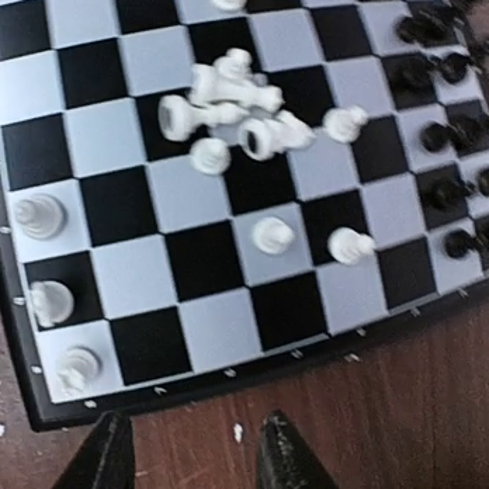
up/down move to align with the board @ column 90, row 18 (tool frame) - Up by 6.9 cm
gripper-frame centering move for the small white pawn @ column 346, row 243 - Right by 7.0 cm and down by 2.3 cm
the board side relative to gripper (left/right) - Left
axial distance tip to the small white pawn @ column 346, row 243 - 11.4 cm
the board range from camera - 21.9 cm
